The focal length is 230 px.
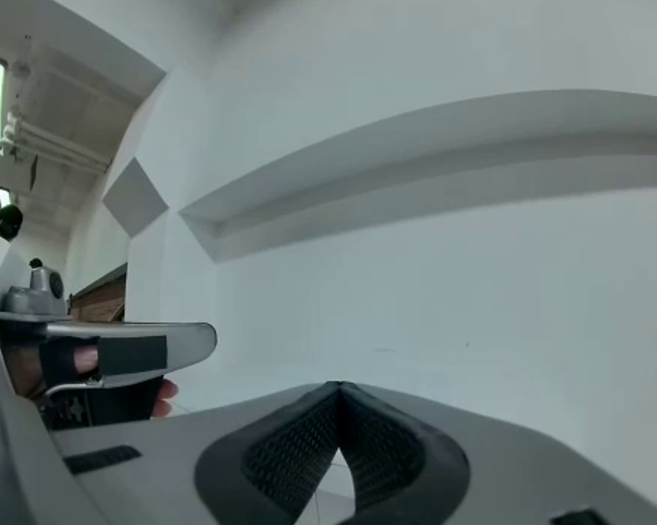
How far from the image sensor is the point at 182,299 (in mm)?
649

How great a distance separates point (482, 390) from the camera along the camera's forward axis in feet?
1.170

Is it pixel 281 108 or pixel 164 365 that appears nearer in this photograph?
pixel 164 365

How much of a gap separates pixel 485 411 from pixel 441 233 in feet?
1.274

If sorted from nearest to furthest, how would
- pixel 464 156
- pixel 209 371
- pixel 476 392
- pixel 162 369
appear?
pixel 162 369
pixel 476 392
pixel 464 156
pixel 209 371

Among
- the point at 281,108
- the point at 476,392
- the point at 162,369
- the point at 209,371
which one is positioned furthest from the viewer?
the point at 209,371

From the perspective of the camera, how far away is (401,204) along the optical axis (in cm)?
50.6

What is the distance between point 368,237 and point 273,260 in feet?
0.936

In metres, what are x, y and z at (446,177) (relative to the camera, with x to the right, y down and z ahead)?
(0.270, -0.199, 0.468)

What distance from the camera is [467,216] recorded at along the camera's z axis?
434 mm

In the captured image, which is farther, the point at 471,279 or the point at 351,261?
the point at 351,261

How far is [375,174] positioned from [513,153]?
340 millimetres

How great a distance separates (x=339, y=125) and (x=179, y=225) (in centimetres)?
59.2

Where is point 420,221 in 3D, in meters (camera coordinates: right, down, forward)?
(0.206, -0.094, 0.480)

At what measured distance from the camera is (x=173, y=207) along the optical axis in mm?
663

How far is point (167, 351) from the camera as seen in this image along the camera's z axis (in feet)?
0.389

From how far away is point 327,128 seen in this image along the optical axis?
0.439 meters

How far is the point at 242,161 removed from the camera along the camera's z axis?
21.49 inches

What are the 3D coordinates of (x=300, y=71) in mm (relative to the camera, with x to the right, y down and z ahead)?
(-85, -536, 530)

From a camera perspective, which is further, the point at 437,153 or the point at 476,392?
the point at 437,153

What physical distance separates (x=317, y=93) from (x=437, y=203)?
0.387m

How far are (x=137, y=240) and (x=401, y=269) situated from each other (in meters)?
0.983

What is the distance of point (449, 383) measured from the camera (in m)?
0.390
